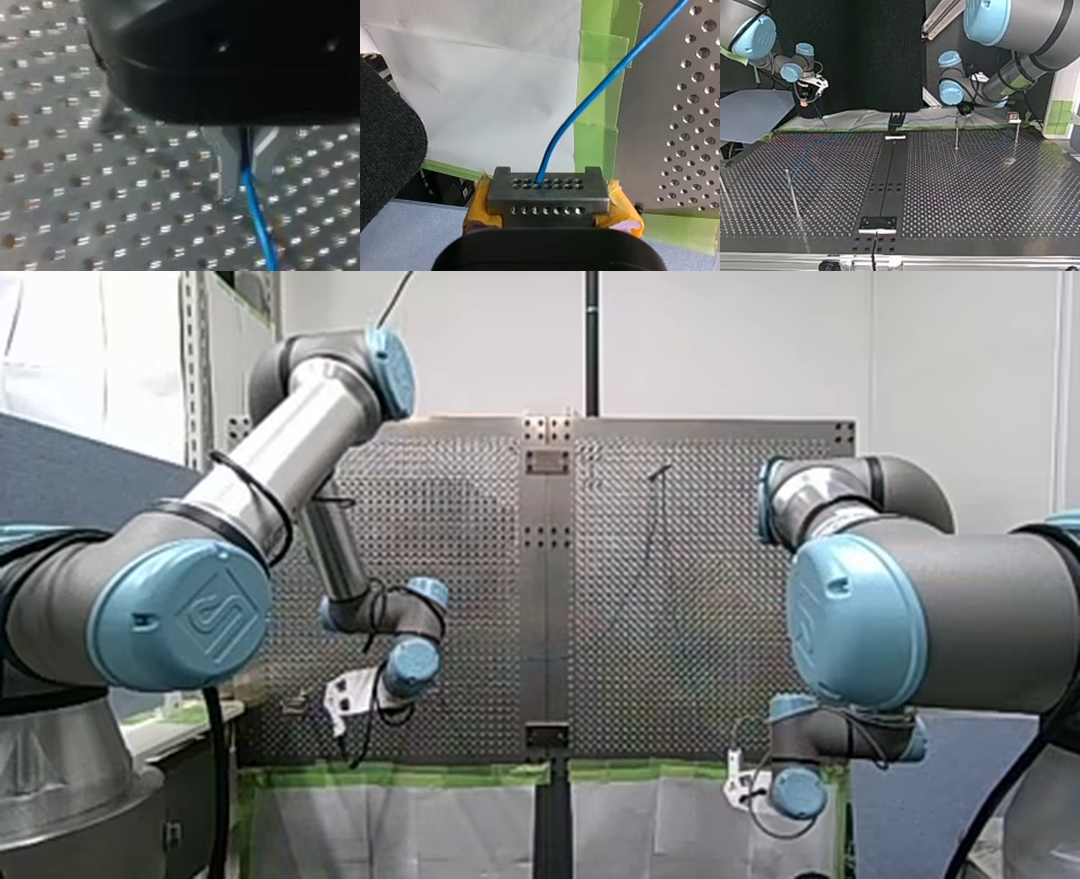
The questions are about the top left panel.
I'm checking: pixel column 23, row 67 further than 0.45 m from the camera?
no

Depth of pixel column 18, row 188 from the viewer (m)?
approx. 0.256 m

how far away is pixel column 85, row 67 from the camera in this shot
Give it in m.
approx. 0.287 m

